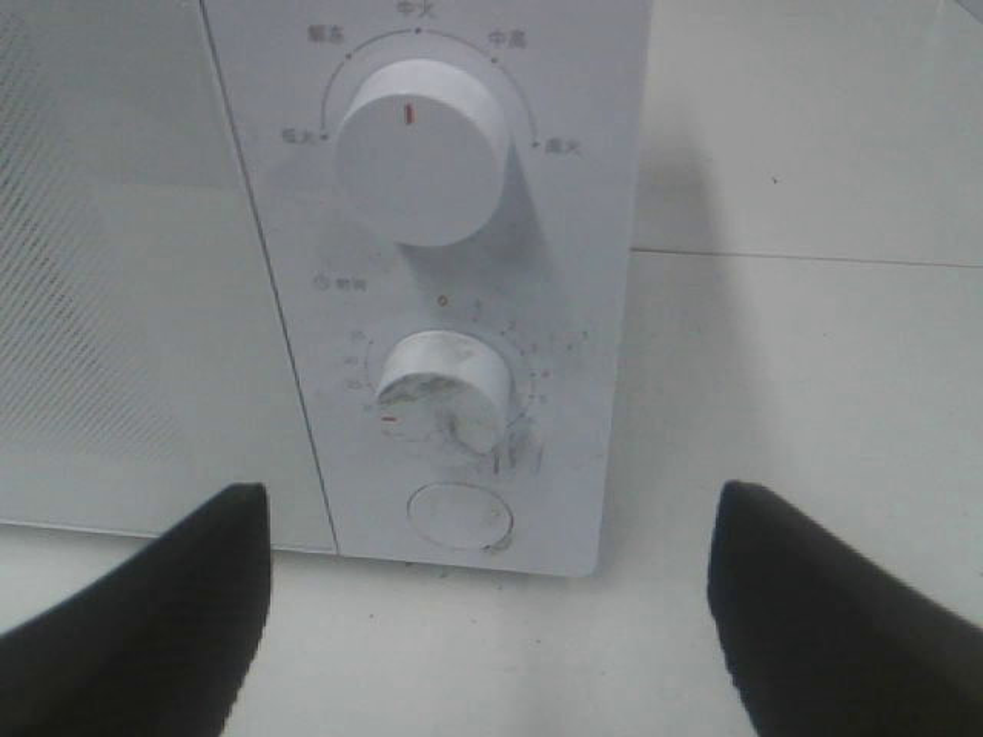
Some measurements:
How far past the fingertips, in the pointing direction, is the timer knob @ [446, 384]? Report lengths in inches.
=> 3.1
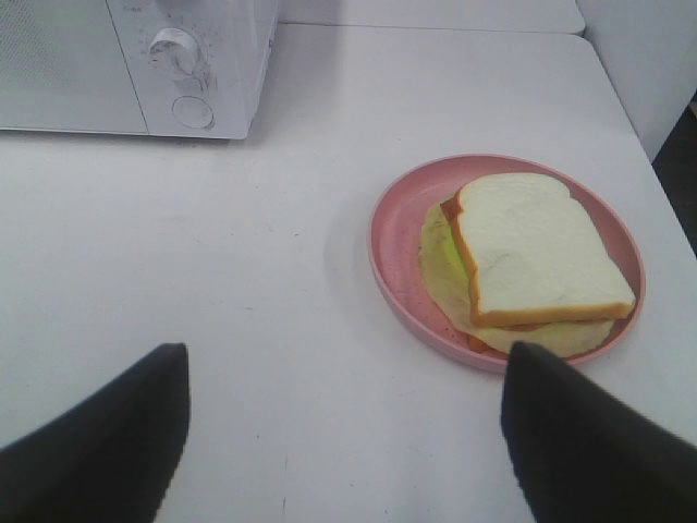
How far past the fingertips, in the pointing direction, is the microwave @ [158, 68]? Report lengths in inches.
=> 14.2
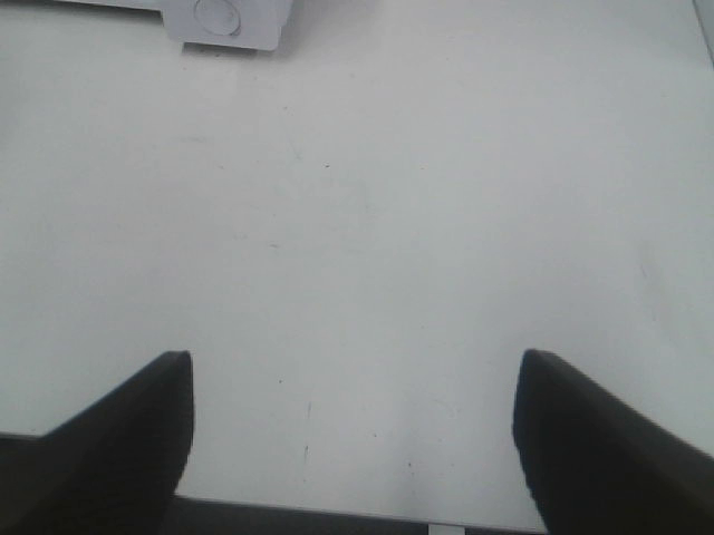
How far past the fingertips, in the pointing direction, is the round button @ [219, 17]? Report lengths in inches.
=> 14.8
